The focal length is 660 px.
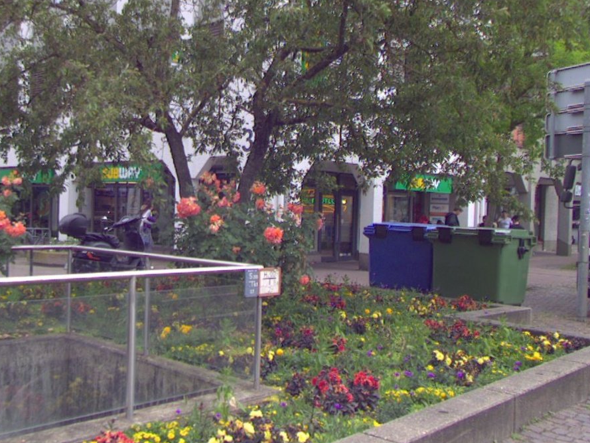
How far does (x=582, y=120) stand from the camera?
1107cm

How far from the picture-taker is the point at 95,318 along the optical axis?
23.1ft

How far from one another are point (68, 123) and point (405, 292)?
5229mm

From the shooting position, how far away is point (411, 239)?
1114cm

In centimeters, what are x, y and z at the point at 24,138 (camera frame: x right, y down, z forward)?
(-357, -106, 826)

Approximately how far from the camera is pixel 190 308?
26.5 feet

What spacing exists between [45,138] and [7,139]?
2.01 metres

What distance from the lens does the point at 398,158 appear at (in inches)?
382

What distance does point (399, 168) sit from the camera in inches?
377

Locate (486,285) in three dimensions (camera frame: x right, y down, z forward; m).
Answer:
(2.66, 0.88, 10.12)

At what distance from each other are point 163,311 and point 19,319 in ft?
5.62

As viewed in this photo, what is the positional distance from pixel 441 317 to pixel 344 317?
5.58ft

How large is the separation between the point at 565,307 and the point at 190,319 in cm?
730

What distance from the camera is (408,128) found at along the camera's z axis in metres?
8.05

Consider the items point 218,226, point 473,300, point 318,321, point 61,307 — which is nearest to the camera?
point 218,226

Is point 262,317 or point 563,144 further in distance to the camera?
point 563,144

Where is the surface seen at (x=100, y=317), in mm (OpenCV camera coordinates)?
(-2208, 1053, 7251)

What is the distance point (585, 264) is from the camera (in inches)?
423

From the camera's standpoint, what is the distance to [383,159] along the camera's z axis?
10174 mm

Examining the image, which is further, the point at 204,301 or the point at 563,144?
the point at 563,144

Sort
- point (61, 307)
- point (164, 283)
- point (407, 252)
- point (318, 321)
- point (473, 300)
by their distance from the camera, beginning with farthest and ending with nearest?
point (407, 252)
point (473, 300)
point (164, 283)
point (318, 321)
point (61, 307)

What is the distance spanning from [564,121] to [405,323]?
5.42m

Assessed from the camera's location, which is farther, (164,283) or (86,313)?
(164,283)
